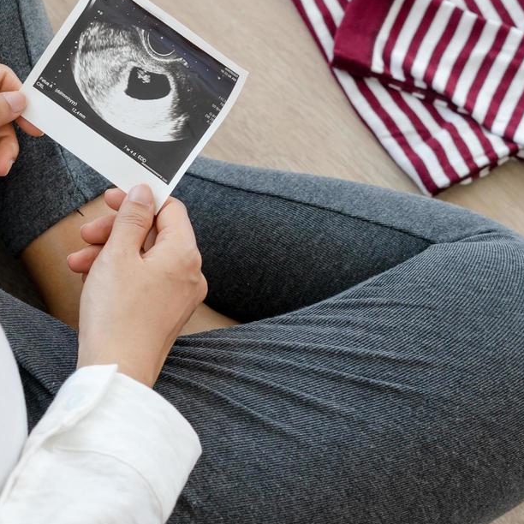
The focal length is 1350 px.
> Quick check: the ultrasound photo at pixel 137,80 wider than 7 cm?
yes
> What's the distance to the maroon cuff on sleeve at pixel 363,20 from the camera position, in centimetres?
approx. 98.5 cm
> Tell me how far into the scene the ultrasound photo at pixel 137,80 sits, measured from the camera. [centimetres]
approx. 77.0 cm
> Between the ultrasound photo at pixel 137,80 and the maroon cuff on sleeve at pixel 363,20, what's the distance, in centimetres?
approx. 27.3 cm
